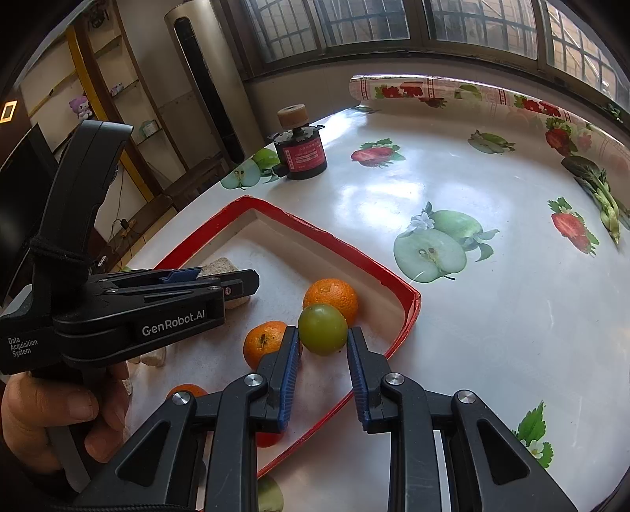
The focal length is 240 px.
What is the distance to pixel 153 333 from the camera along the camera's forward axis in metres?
0.076

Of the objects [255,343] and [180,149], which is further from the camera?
[180,149]

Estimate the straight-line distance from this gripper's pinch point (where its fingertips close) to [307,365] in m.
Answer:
0.029

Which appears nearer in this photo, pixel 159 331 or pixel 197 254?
pixel 159 331

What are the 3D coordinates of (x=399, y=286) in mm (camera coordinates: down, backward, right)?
(9, -136, 45)

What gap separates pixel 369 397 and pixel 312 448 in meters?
0.077

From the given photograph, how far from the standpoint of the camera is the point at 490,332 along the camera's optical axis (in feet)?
0.417

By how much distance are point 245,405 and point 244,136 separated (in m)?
1.959

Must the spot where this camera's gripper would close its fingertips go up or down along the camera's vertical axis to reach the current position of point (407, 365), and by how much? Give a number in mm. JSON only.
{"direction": "down", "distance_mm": 20}

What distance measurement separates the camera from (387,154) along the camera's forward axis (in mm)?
288

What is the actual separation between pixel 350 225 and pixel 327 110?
1.514m

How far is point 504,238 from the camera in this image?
0.167m

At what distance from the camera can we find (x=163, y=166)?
1.494 m

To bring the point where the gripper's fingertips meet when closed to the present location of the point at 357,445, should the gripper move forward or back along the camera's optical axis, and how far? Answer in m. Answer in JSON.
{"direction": "back", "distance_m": 0.020}

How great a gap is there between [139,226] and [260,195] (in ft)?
5.403

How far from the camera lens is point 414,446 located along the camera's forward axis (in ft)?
0.152

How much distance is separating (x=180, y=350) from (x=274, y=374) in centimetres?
13.7

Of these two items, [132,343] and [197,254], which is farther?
[197,254]

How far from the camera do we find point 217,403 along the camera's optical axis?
68 millimetres

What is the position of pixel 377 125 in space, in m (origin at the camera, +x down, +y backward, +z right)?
(-0.258, -0.365, 0.098)

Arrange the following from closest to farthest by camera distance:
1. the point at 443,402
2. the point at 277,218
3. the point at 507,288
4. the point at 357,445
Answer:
the point at 443,402 → the point at 357,445 → the point at 507,288 → the point at 277,218

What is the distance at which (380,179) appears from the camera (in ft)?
0.834

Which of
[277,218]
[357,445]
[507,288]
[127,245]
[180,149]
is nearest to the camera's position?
[357,445]

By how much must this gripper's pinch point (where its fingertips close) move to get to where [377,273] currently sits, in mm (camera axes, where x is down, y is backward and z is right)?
(-35, -20, 34)

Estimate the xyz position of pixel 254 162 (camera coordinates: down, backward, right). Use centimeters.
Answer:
(-15.6, -31.3, -9.5)

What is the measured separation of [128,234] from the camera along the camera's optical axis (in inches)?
52.79

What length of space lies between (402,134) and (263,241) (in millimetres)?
276
